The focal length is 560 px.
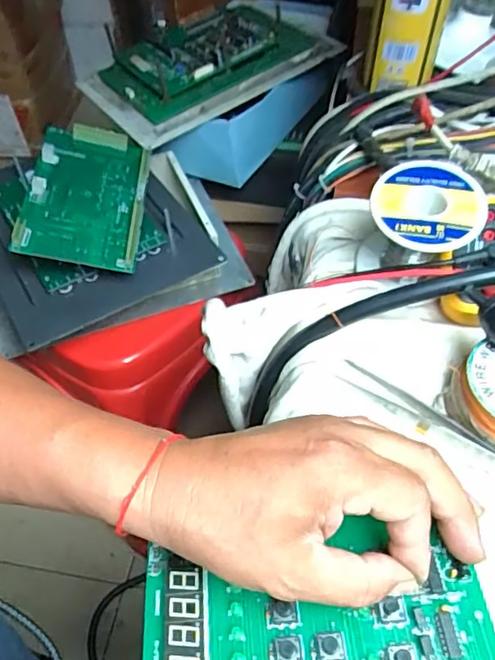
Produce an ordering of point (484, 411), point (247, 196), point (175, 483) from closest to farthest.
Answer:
point (175, 483) < point (484, 411) < point (247, 196)

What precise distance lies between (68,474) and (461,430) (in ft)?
0.680

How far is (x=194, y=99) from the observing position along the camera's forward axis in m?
0.714

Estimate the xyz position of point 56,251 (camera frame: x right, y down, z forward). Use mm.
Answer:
(-185, -76, 541)

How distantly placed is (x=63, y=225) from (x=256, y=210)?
338 mm

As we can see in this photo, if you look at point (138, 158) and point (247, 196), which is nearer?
point (138, 158)

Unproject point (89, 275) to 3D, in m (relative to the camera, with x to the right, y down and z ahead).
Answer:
(-0.167, -0.056, 0.587)

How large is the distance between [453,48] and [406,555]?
518 mm

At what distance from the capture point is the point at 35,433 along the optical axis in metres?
0.250

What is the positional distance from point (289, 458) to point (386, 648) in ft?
0.327

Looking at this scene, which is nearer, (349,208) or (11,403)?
(11,403)

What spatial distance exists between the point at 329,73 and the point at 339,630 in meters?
0.706

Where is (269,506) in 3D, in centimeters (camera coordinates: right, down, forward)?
(0.9, 7.1, 21.9)

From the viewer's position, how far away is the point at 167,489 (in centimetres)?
23.5

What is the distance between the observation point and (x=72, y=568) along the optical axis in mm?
892

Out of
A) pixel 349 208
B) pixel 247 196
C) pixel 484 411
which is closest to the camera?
pixel 484 411

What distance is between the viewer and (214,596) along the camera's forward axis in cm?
26.4

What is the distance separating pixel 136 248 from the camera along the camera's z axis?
0.591 m

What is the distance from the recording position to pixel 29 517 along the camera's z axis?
93.4 centimetres

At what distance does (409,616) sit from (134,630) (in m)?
0.725

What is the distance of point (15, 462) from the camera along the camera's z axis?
0.249 m

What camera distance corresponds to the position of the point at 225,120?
701 mm
